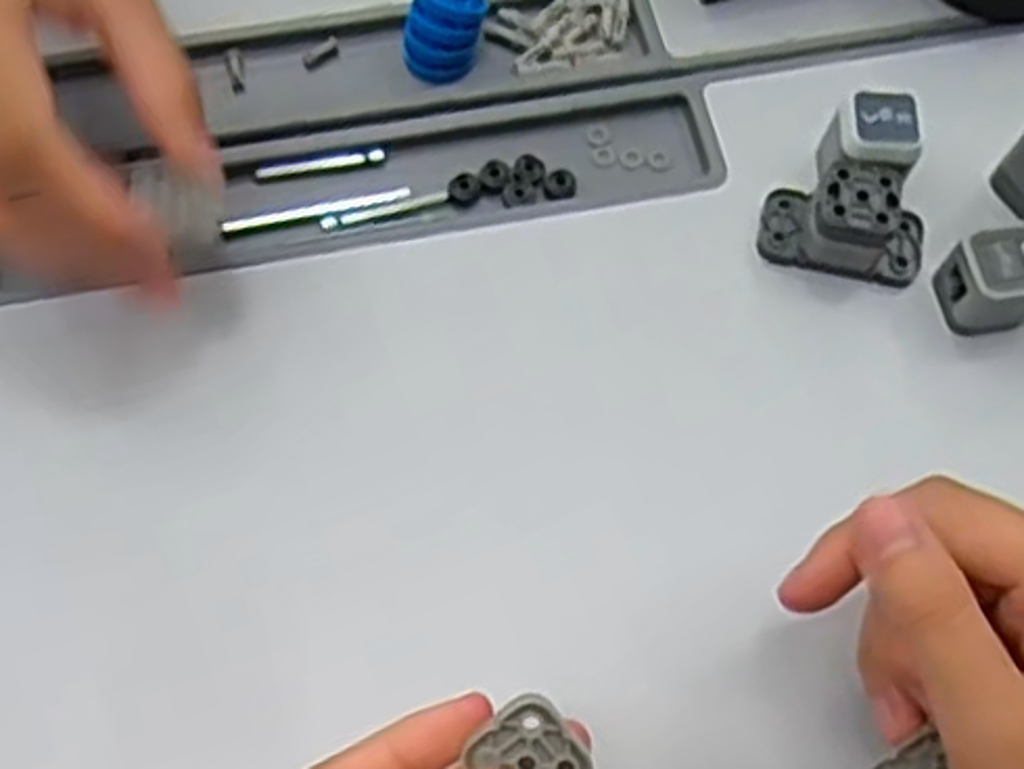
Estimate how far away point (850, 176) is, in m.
0.357
